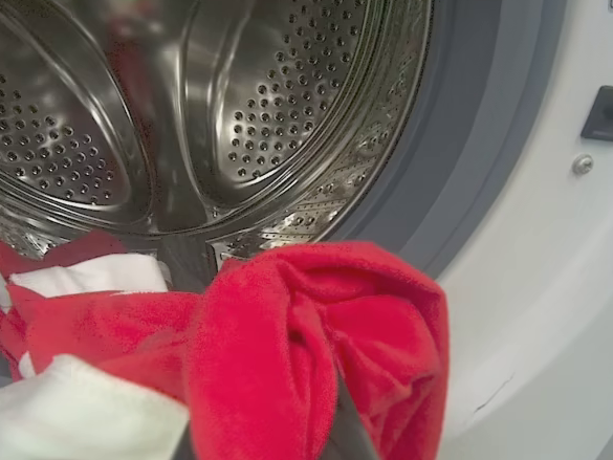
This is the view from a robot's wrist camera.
Input: The surface at (502,448): how much farther than the surface at (552,169)? Give it in meters. Return JSON.
Output: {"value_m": 0.066}
Input: Please tell me the depth of the surface at (371,99) as seen from the camera. Give it in meters. Return JSON.
Output: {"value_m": 0.544}
Input: Could you tell me how far apart the surface at (12,152) and the surface at (552,169) really are? Give it in meters. Return JSON.
Output: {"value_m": 0.487}
Input: Guess how far the surface at (168,156) is from the lens. Give it in meters. Return JSON.
Output: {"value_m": 0.538}
Input: Is the surface at (12,152) nearer the camera than the surface at (506,370), or is it the reverse? Return JSON.
Output: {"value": "surface at (506,370)"}
